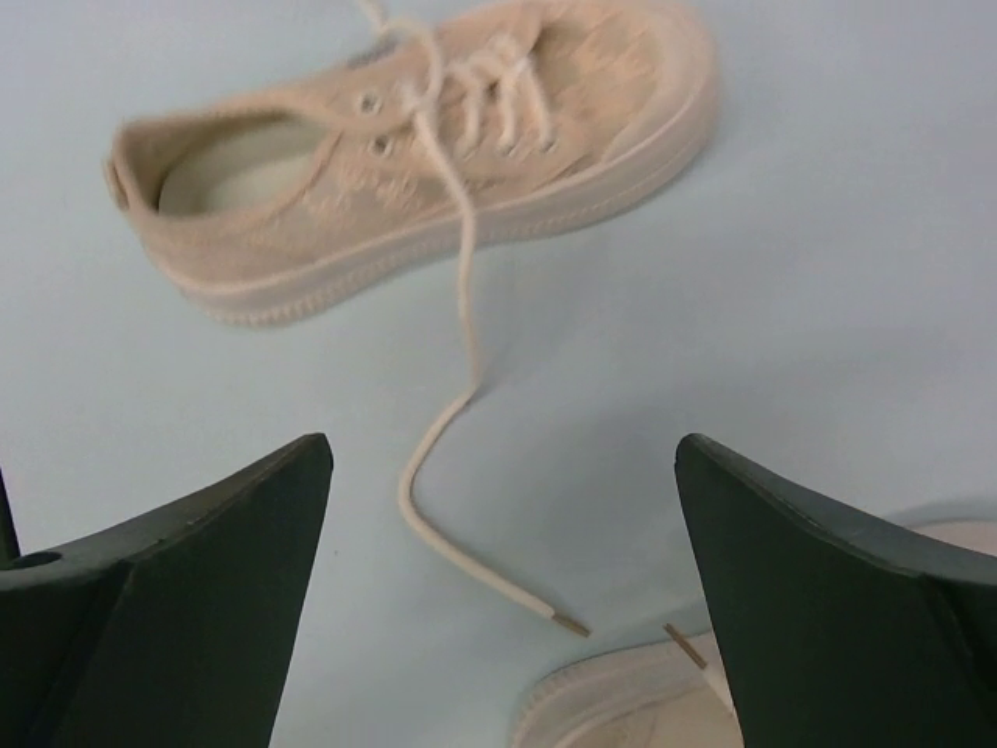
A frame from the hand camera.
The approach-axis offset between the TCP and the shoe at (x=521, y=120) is 14.0cm.
